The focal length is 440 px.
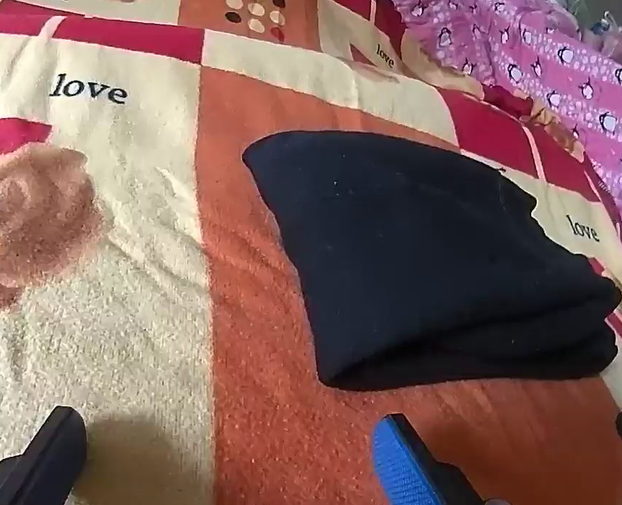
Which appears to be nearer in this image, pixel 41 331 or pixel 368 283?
pixel 41 331

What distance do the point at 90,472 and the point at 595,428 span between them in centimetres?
19.7

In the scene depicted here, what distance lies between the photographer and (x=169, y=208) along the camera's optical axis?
7.72 inches

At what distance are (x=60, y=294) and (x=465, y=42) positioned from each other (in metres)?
1.192

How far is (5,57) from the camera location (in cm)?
25.6

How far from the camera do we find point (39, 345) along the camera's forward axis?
4.56 inches

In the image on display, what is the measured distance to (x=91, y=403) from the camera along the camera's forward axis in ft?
0.349

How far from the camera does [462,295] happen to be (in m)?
0.152

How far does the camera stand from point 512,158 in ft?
1.245

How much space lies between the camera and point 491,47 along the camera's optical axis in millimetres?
1085

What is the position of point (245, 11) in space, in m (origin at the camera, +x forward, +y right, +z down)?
(0.663, -0.091, -0.409)

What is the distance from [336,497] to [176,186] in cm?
16.3

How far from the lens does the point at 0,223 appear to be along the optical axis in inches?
6.16

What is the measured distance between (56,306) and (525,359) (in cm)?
18.1

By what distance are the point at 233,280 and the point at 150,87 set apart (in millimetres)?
183

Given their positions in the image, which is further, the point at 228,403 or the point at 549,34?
the point at 549,34

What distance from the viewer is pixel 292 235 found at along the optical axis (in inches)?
7.08

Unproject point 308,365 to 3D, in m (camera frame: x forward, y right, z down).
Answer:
(0.141, 0.000, 0.036)

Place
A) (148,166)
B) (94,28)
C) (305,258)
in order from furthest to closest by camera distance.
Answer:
(94,28) > (148,166) > (305,258)

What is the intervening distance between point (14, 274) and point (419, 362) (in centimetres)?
15.0

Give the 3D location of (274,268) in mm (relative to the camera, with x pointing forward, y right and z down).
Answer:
(178, -15, 6)

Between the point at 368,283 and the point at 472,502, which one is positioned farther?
the point at 368,283

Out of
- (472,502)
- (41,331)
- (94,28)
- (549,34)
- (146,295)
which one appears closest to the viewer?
(472,502)
